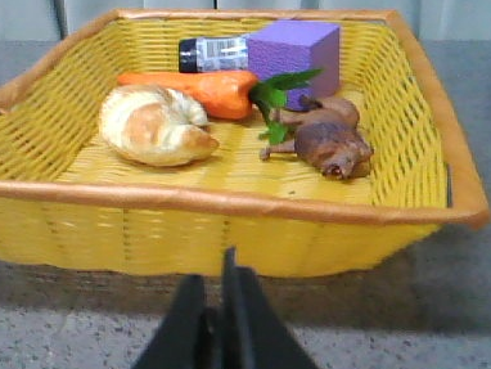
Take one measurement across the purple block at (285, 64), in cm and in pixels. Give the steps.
True span: about 7.9 cm
Endpoints: (248, 64), (338, 64)
Span in pixels = 338 - 248 = 90 px
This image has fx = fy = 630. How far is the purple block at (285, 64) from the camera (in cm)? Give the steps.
Distance from the camera = focal length * true span / span in pixels = 630 * 7.9 / 90 = 55.3 cm
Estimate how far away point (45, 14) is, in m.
0.789
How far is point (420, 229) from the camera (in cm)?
26.8
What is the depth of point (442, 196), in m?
0.285
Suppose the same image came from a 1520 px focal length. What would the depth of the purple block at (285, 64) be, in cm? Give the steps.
Distance from the camera = focal length * true span / span in pixels = 1520 * 7.9 / 90 = 133.4 cm
